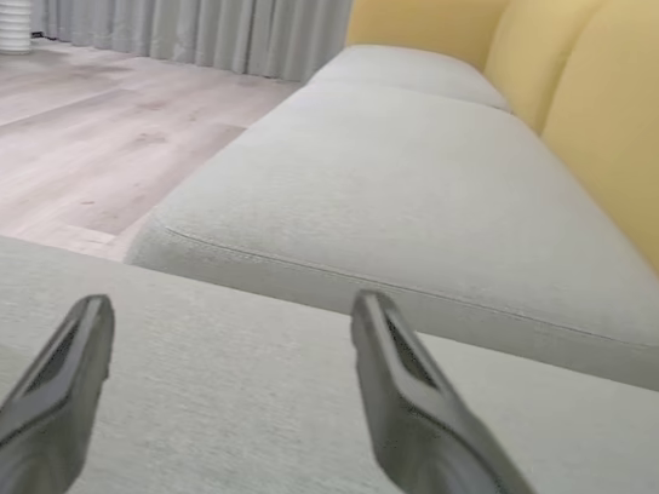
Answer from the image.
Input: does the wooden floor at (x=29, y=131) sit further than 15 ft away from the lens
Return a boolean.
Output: False
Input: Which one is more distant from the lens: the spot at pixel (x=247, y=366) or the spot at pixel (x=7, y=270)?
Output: spot at pixel (x=7, y=270)
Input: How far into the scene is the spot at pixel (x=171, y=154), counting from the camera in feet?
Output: 6.2
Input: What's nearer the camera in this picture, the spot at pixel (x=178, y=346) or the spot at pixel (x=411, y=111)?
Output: spot at pixel (x=178, y=346)
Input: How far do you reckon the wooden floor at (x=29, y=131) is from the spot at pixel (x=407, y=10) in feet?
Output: 5.4
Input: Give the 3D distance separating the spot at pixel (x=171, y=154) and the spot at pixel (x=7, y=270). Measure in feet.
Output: 5.2
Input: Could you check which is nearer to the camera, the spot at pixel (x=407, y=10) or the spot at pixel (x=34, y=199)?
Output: spot at pixel (x=34, y=199)
